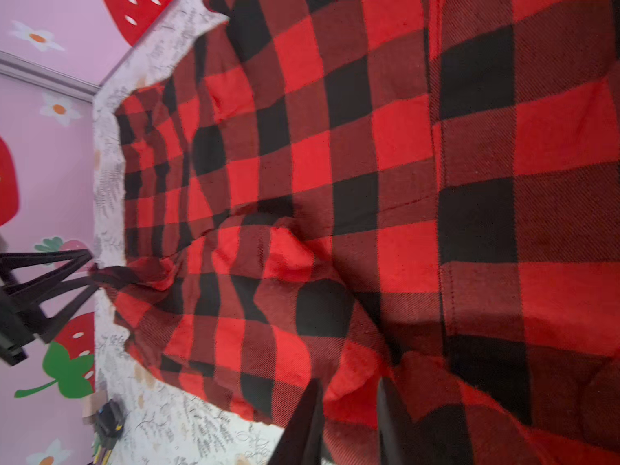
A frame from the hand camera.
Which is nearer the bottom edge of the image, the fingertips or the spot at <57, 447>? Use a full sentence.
The spot at <57, 447> is nearer the bottom of the image than the fingertips.
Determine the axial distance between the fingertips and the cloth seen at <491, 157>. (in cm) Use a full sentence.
The gripper's remaining advance to be level with the cloth seen at <491, 157> is 8.6 centimeters.
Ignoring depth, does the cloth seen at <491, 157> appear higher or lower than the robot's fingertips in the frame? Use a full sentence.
The cloth seen at <491, 157> is higher in the frame.
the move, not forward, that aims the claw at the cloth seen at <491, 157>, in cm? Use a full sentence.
In the wrist camera view, aligning the jaws with the cloth seen at <491, 157> takes a move of 7.7 centimeters right and 5.8 centimeters up.
